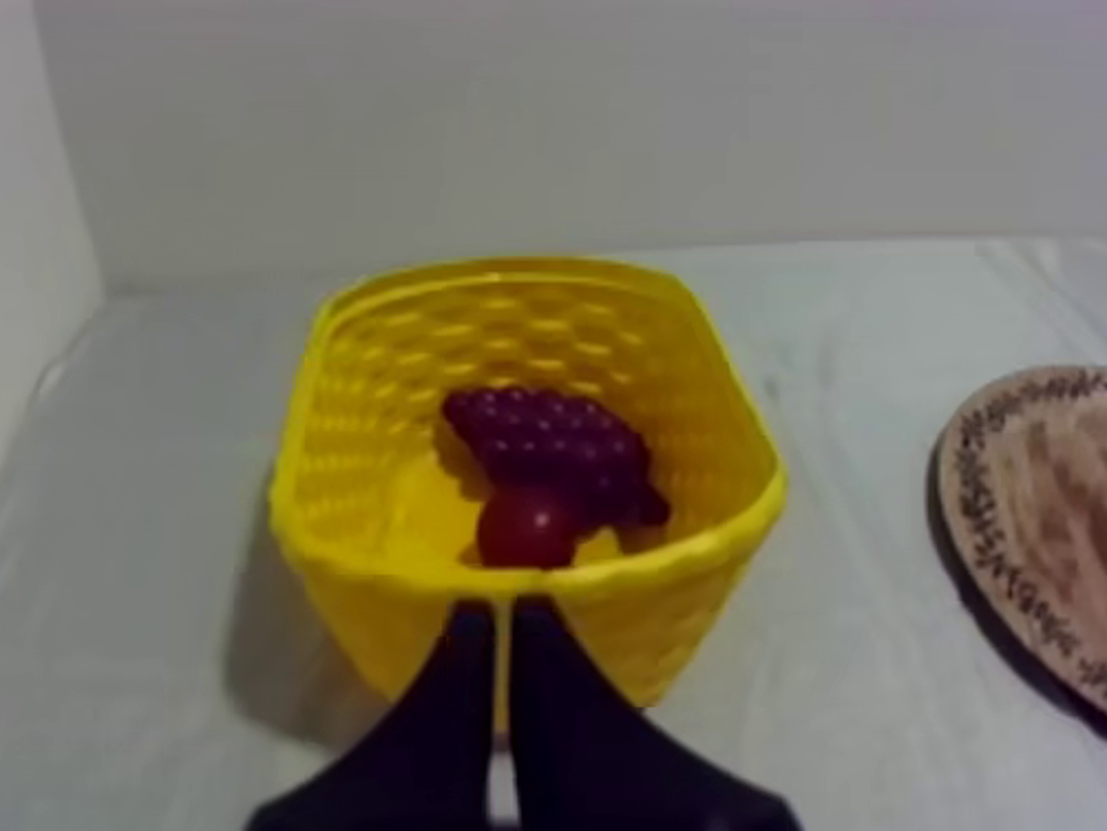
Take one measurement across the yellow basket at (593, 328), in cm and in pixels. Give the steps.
Physical size ~ 18.1 cm
Opposite edges: (277, 472), (783, 486)
Apparent size = sqrt((783 - 277)**2 + (486 - 472)**2) = 506 px
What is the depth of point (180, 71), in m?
0.594
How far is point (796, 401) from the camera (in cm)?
48.5
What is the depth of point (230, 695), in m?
0.356
